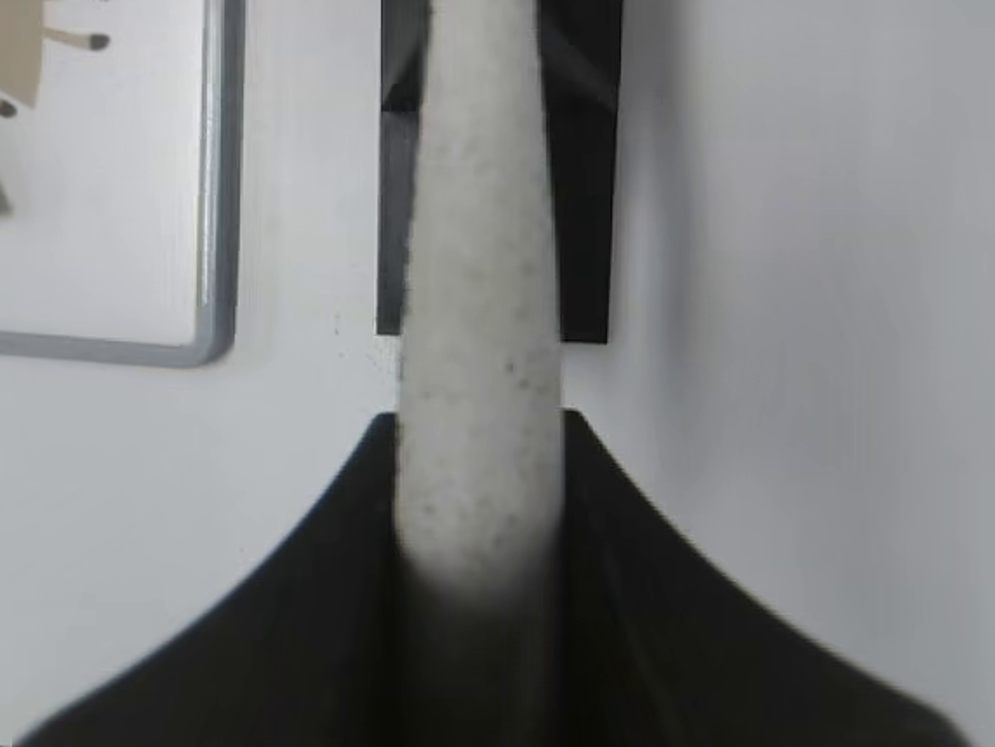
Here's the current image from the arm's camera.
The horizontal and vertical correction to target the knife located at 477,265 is 0.0 inches left and 1.6 inches up.
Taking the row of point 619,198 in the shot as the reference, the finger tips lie below it.
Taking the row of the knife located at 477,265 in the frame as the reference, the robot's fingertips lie below it.
